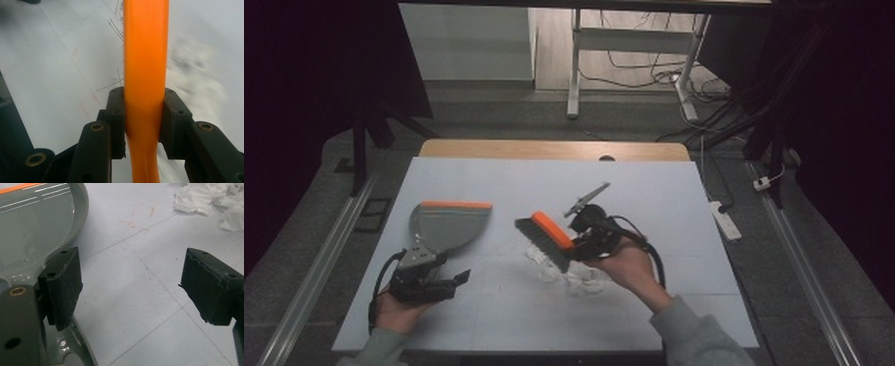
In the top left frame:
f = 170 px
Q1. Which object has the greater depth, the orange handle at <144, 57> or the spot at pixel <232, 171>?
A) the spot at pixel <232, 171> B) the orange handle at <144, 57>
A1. B) the orange handle at <144, 57>

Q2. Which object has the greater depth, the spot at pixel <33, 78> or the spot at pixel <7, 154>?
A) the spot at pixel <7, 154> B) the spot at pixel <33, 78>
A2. A) the spot at pixel <7, 154>

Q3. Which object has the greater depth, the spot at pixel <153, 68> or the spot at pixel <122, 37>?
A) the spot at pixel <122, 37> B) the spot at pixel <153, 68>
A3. A) the spot at pixel <122, 37>

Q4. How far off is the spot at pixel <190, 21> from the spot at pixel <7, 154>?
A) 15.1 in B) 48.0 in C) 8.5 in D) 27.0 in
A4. A) 15.1 in

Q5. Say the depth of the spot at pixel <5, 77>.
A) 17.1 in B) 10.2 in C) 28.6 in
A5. B) 10.2 in

